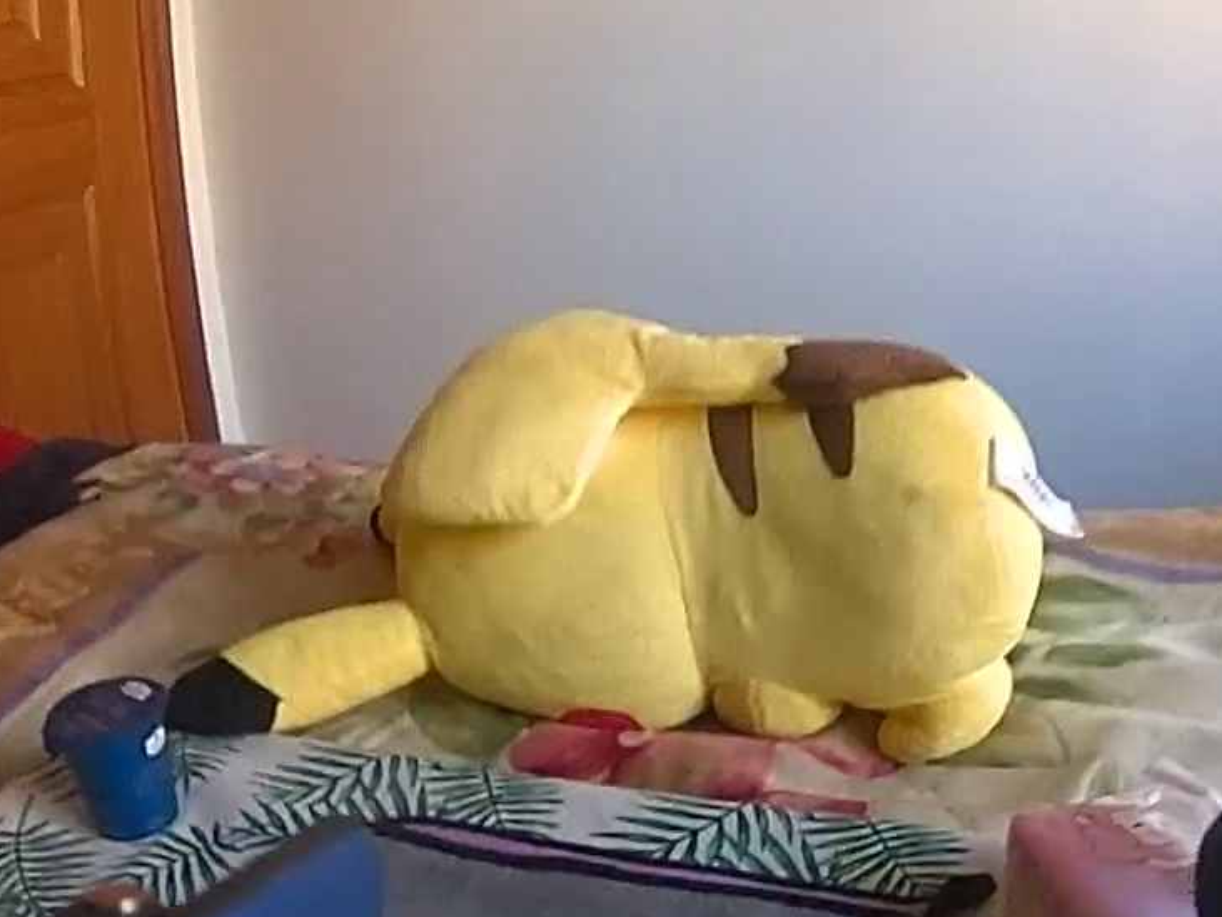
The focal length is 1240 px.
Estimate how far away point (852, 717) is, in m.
0.725
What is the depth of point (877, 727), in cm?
72.1
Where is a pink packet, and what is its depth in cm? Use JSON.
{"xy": [1100, 887], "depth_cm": 44.2}
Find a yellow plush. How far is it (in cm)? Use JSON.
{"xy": [636, 518], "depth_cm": 67.9}
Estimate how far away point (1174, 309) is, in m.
1.568
